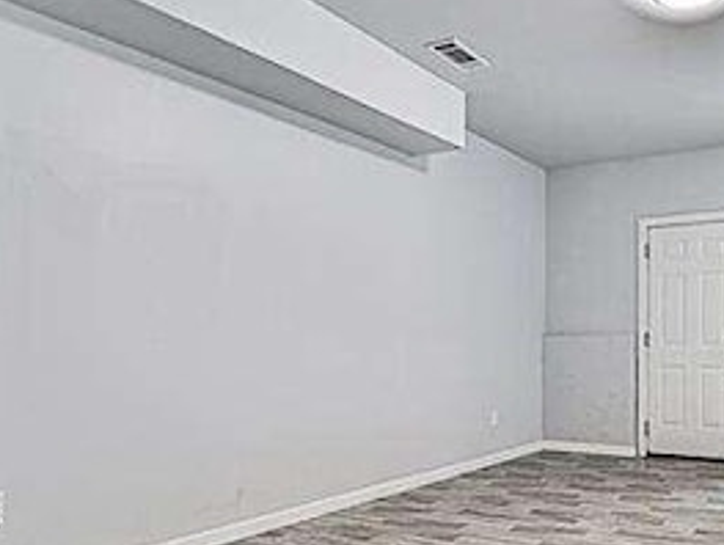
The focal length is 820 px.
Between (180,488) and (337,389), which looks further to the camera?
(337,389)

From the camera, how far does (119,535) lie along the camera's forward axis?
3670 mm

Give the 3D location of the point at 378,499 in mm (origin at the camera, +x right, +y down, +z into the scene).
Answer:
(131, 1419, 5080)

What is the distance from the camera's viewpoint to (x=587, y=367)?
700 centimetres

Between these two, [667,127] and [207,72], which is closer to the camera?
[207,72]

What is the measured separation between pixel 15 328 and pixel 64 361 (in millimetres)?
246

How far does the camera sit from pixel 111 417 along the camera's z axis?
3666mm

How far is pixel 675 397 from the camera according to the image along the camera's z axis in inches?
257

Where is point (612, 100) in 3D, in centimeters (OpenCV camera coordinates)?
(169, -114, 530)

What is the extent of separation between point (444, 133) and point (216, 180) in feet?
5.22

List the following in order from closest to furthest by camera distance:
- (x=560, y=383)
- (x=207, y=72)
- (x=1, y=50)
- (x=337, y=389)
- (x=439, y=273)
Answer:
(x=1, y=50) < (x=207, y=72) < (x=337, y=389) < (x=439, y=273) < (x=560, y=383)

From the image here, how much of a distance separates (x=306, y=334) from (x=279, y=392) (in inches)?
15.1

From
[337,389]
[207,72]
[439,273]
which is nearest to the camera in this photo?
[207,72]

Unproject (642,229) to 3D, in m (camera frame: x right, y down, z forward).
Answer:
(2.44, -0.36, 6.78)

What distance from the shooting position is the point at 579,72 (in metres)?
4.81

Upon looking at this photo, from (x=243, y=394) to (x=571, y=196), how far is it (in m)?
4.06

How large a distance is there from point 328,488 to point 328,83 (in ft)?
7.44

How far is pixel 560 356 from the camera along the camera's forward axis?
7.17 metres

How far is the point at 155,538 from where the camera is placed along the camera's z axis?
150 inches

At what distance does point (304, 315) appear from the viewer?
4690 millimetres

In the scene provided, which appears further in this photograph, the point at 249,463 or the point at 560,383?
the point at 560,383

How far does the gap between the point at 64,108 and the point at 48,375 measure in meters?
1.07

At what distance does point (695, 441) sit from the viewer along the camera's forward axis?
6.37 meters
